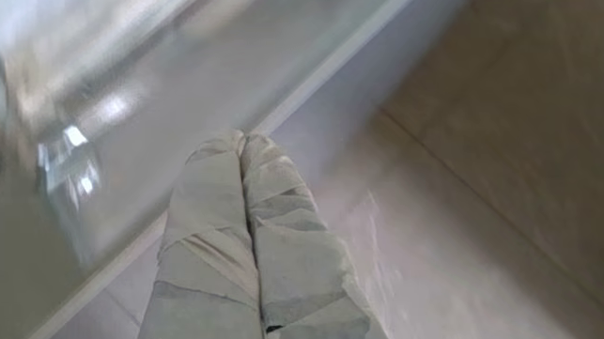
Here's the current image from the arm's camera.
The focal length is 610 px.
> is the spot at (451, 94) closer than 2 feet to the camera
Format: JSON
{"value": false}
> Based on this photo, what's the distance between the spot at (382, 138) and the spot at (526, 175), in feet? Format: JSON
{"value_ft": 0.9}
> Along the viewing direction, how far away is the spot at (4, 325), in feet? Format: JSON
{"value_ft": 0.7}
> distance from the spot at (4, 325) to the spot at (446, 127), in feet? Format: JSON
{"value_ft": 3.6}
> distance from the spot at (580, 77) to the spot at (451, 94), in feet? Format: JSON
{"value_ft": 0.9}
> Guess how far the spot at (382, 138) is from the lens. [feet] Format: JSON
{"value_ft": 4.0}
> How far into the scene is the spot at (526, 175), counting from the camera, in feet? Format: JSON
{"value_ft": 4.1}
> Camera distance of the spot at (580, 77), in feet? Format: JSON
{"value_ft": 4.5}
